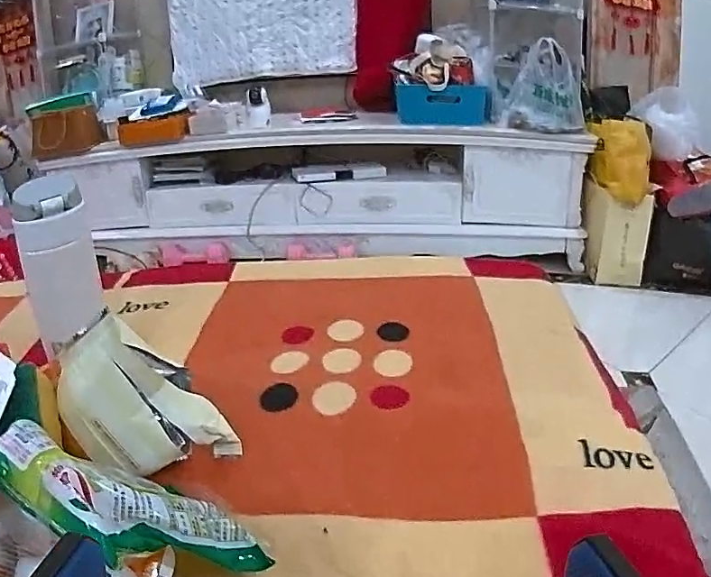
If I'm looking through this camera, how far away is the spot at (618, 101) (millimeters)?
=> 1826
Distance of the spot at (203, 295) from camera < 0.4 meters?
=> Nope.
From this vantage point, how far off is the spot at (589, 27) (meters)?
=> 1.755
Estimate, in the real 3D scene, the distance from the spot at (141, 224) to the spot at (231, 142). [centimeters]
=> 46.3
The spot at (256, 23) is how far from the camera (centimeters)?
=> 192.3
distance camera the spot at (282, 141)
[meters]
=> 1.766
